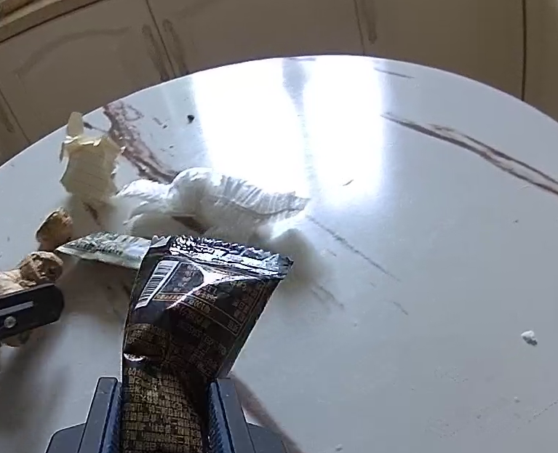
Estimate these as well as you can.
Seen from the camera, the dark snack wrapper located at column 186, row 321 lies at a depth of 12.0 cm.
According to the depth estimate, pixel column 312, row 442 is 16.0 cm from the camera.
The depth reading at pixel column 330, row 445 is 15.8 cm.
